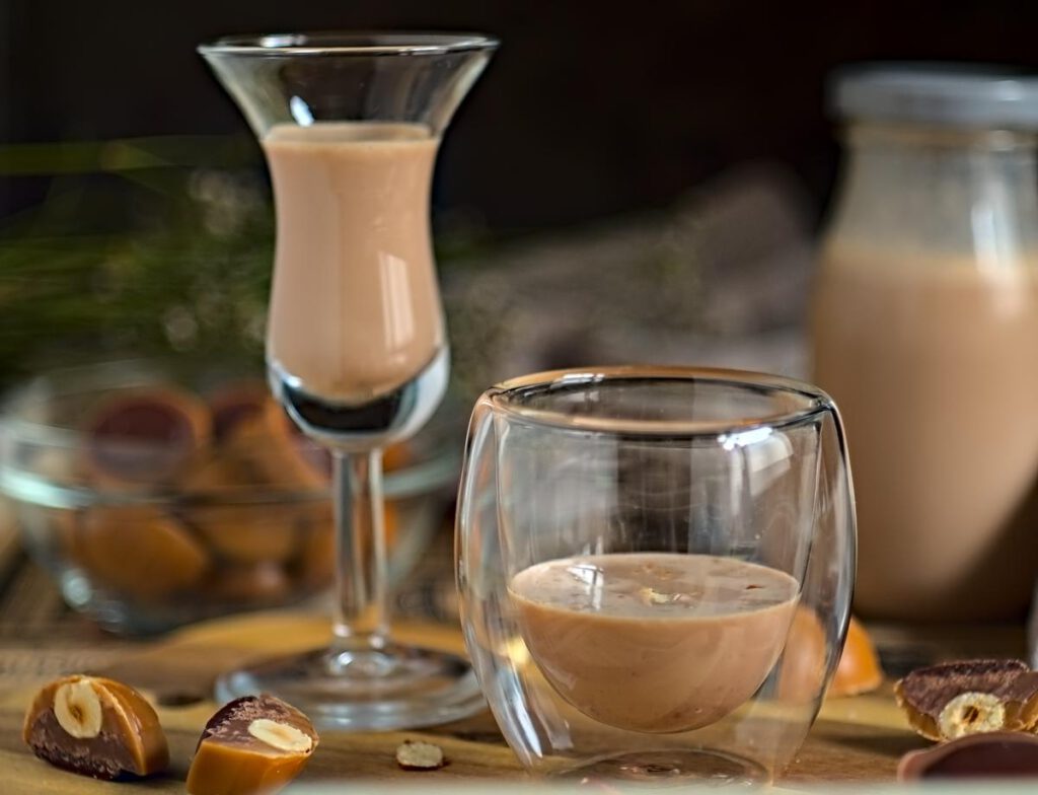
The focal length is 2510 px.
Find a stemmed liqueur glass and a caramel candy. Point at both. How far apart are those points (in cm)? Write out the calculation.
Stemmed liqueur glass: at (354, 323), depth ≈ 47.4 cm
Caramel candy: at (95, 729), depth ≈ 43.2 cm
Offset across the image ≈ 8.2 cm
Depth offset = 47.4 - 43.2 = 4.2 cm
Straight-line distance = √(offset across the image² + depth offset²) = √(8.2² + 4.2²) = 9.2 cm
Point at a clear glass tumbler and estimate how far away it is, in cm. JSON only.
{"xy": [656, 567], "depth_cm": 40.8}
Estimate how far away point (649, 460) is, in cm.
40.2
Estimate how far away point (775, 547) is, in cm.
41.2
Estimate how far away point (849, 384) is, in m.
0.561
